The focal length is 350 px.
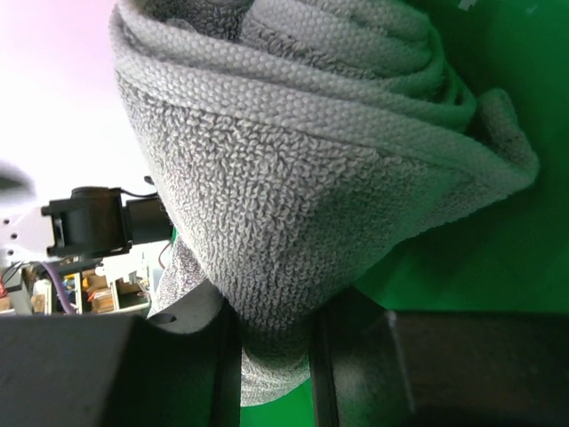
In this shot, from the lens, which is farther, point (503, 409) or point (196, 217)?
point (196, 217)

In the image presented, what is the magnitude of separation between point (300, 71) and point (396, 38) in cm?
2.9

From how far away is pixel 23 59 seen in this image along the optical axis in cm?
50.9

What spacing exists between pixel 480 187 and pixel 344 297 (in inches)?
1.68

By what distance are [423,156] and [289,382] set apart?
91 mm

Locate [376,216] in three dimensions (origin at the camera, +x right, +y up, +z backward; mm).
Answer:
(20, -1, -72)

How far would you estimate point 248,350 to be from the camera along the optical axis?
0.10 m

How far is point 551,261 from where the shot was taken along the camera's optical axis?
0.288 feet

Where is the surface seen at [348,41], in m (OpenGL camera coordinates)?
(0.013, 0.034, -0.068)

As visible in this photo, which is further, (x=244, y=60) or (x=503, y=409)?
(x=244, y=60)

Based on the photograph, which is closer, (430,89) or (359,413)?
(359,413)

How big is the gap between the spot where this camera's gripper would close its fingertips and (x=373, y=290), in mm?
44

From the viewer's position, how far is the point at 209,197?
0.07 metres

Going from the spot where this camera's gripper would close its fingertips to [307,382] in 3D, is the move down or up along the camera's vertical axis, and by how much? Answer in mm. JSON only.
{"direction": "down", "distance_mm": 87}

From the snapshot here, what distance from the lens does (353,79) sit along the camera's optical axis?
0.224 feet

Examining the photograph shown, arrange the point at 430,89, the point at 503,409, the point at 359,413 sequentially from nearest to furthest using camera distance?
the point at 503,409 → the point at 359,413 → the point at 430,89

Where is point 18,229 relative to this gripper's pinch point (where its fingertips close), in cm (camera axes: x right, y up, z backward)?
(-29.4, 0.0, -23.4)

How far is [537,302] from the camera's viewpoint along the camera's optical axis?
0.09 m

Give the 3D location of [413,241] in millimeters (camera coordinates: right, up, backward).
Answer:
(49, -11, -128)

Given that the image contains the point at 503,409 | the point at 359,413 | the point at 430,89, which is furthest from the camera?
the point at 430,89

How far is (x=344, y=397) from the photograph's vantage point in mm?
63

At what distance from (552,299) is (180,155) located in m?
0.10

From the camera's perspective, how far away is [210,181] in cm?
6.5

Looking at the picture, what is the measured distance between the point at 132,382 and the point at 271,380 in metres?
0.09

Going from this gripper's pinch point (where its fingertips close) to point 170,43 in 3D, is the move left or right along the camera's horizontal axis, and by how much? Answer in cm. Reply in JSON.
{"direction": "left", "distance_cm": 1.9}

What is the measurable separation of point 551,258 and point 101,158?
0.75 m

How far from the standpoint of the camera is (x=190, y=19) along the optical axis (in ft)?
0.24
